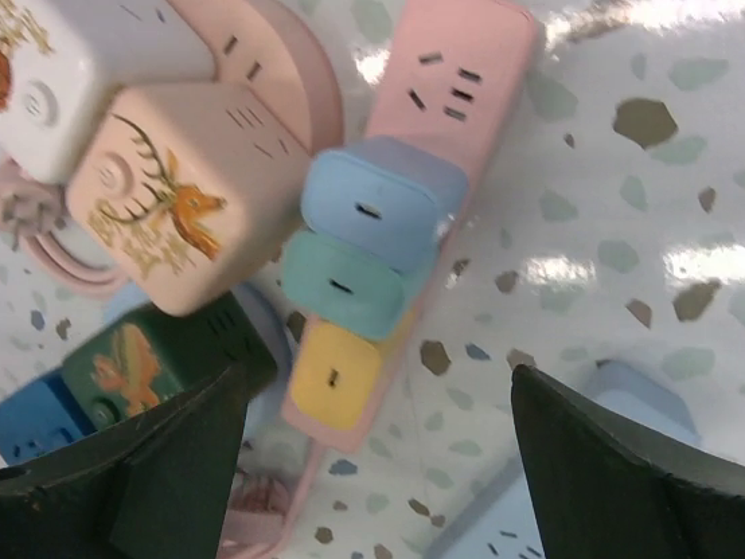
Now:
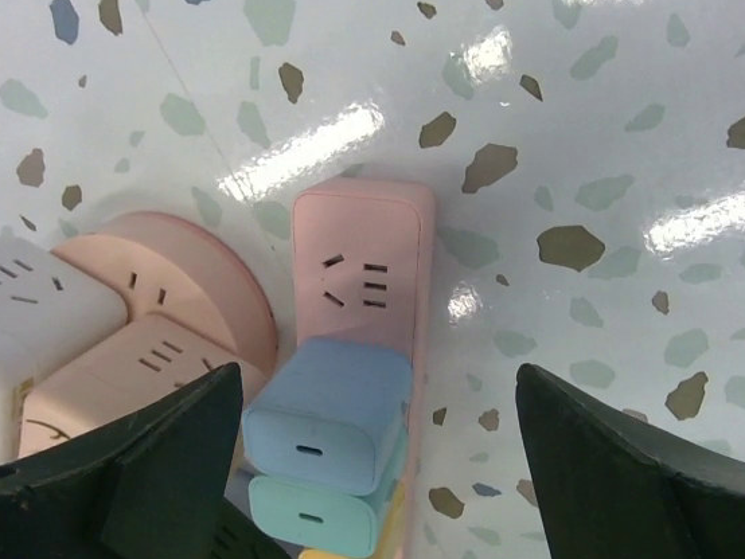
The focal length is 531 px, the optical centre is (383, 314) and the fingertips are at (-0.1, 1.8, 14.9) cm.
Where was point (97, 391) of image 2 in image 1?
[190, 116]
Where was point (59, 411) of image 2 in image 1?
[151, 117]
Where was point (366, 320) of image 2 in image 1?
[440, 129]
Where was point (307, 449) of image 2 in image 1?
[365, 211]
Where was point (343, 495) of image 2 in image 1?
[383, 267]
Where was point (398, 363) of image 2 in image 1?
[460, 175]
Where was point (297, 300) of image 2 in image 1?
[381, 94]
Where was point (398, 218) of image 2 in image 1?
[510, 25]
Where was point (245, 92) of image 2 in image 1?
out of view
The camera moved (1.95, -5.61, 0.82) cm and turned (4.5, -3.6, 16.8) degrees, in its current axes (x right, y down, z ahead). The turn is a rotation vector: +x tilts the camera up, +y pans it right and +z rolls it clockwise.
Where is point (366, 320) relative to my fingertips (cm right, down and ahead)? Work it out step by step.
In image 1: (440, 129)
Lens distortion: small
Without the rotation = (440, 129) rotated by (-4.5, 3.6, -16.8) degrees = (423, 160)
Disparity in y = 160 - 320 = -160 px
Pixels from centre = 160 - 314 = -154 px
Depth = (focal length × move down - pixels from centre × move ahead) / disparity = (531 × (-5.61) - (-154) × 0.82) / (-160) = (-2978.91 - (-126.28)) / (-160) = -2852.63 / (-160) = 17.8 cm
Right of the camera = (x - centre x) × depth / focal length = (366 - 383) × 17.8 / 531 = -0.6 cm
Down from the camera = (y - centre y) × depth / focal length = (320 - 314) × 17.8 / 531 = 0.2 cm
Offset = (right, down, depth) - fingertips = (-0.6, 0.2, 17.8) - (-0.1, 1.8, 14.9) = (-0.5, -1.6, 2.9) cm
If I closed now, would that point be between the fingertips? no
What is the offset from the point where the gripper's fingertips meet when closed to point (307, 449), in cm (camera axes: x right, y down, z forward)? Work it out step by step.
In image 1: (365, 211)
Lens distortion: small
Without the rotation = (365, 211) rotated by (-4.5, 3.6, -16.8) degrees = (375, 258)
Disparity in y = 258 - 449 = -191 px
Pixels from centre = 258 - 314 = -56 px
Depth = (focal length × move down - pixels from centre × move ahead) / disparity = (531 × (-5.61) - (-56) × 0.82) / (-191) = (-2978.91 - (-45.92)) / (-191) = -2932.99 / (-191) = 15.4 cm
Right of the camera = (x - centre x) × depth / focal length = (307 - 383) × 15.4 / 531 = -2.2 cm
Down from the camera = (y - centre y) × depth / focal length = (449 - 314) × 15.4 / 531 = 3.9 cm
Offset = (right, down, depth) - fingertips = (-2.2, 3.9, 15.4) - (-0.1, 1.8, 14.9) = (-2.1, 2.1, 0.5) cm
If I closed now, would that point be between the fingertips? maybe
